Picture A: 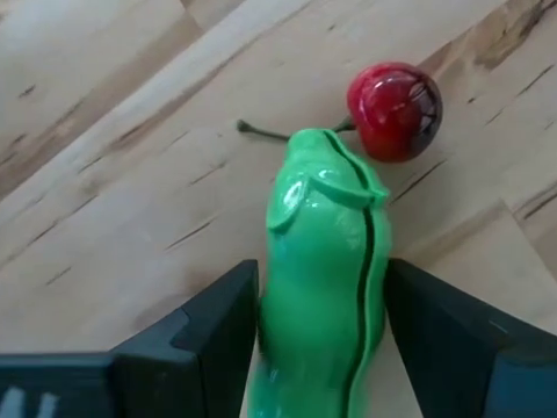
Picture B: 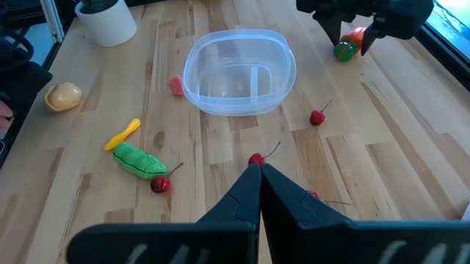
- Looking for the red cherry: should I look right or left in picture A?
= right
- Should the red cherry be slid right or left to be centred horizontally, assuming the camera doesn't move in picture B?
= right
